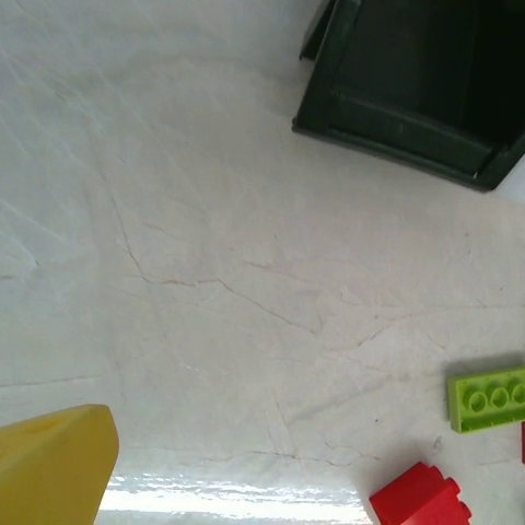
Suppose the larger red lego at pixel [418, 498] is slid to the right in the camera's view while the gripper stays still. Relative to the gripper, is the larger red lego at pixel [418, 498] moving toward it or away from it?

away from it

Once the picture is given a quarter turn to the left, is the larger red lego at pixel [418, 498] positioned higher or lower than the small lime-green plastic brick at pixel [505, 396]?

lower

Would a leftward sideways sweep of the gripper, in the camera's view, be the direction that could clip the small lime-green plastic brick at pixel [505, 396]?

no

